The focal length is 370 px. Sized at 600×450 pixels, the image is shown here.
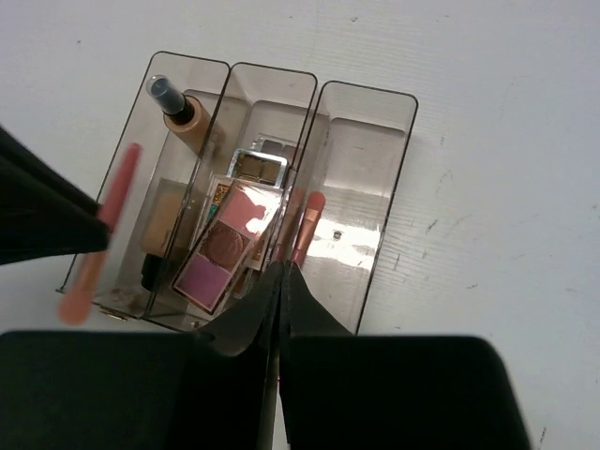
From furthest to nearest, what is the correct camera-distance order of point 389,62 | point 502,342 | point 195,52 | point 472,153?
point 195,52
point 389,62
point 472,153
point 502,342

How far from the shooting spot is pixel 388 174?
335 millimetres

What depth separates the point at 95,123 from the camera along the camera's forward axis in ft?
1.305

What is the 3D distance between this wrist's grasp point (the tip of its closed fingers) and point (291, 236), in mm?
185

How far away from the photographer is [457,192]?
12.70 inches

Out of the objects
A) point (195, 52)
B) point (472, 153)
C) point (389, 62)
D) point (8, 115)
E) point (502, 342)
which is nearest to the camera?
point (502, 342)

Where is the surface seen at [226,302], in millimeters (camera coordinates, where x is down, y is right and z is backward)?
(60, -61, -305)

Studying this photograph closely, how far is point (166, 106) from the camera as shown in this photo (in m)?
0.289

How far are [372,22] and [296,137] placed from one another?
143 mm

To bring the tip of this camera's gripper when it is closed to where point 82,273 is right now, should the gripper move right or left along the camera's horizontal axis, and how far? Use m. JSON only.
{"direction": "left", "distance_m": 0.117}

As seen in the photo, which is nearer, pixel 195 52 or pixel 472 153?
pixel 472 153

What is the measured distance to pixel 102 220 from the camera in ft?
0.641

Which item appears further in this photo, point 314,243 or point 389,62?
point 389,62

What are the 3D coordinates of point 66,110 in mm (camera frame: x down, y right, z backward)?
(-135, -263, -407)

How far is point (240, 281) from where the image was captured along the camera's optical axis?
0.304 metres

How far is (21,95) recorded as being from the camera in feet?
1.384

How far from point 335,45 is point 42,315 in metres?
0.401

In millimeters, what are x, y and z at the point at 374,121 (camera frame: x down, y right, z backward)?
(-101, 69, -340)

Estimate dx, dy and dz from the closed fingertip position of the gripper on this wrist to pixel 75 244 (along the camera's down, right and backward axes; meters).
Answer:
(-0.010, -0.108, -0.036)

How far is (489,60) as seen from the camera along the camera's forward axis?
0.340 m

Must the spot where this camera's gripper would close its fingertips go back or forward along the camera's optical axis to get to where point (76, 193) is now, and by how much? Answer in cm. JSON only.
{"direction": "forward", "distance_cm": 4.3}

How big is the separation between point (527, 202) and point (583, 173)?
0.052 meters

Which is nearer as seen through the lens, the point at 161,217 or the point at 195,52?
the point at 161,217

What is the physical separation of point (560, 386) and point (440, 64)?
0.296 metres

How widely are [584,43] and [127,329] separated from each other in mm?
498

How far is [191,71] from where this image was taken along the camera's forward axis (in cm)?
34.6

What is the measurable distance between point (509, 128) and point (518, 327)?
6.80 inches
